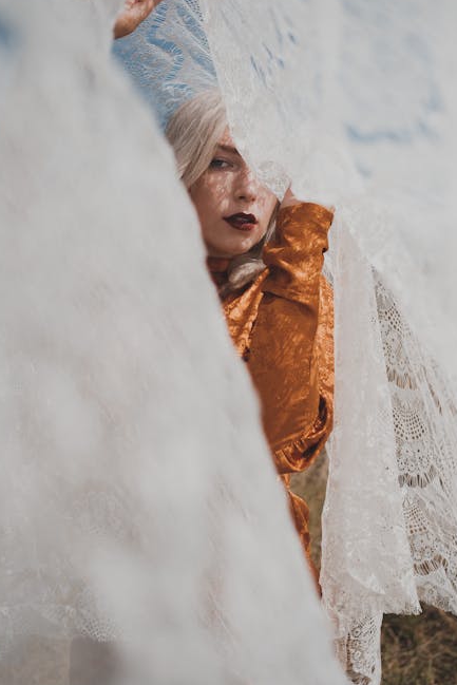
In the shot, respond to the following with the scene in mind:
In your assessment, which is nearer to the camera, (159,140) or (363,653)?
(159,140)

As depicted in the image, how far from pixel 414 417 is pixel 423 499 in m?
0.14

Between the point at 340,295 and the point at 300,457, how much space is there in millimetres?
290

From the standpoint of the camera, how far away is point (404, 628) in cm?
224

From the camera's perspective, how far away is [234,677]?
654mm

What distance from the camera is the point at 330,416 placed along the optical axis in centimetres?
116

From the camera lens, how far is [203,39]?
1110 millimetres

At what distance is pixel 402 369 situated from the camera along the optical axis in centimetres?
111

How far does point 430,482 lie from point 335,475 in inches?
6.2

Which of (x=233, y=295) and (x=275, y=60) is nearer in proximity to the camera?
(x=275, y=60)

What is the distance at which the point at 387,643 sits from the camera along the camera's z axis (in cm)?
218

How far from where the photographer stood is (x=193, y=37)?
1.11 m

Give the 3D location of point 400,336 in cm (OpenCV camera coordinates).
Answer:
(28, -1, 110)

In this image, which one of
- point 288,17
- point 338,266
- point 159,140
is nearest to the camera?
point 159,140

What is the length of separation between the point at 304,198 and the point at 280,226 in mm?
151

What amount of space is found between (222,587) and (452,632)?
1859 millimetres

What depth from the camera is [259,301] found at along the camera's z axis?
3.88 feet

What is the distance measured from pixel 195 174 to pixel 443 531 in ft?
2.50

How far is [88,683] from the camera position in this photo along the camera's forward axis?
0.79 m

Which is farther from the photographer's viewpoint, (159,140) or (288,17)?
(288,17)

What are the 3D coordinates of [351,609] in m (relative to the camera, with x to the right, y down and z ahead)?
(0.21, 0.46, 1.15)

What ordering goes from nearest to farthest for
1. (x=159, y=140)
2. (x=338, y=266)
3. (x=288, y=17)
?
(x=159, y=140), (x=288, y=17), (x=338, y=266)

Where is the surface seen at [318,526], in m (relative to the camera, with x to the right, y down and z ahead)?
(0.36, 0.73, 2.67)
